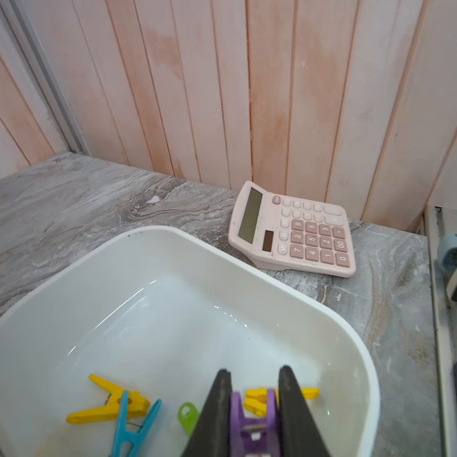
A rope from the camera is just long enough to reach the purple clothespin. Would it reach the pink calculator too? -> No.
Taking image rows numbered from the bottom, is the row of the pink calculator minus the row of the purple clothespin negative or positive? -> Positive.
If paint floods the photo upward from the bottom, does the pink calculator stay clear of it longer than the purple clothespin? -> Yes.
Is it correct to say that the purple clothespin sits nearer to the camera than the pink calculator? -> Yes.
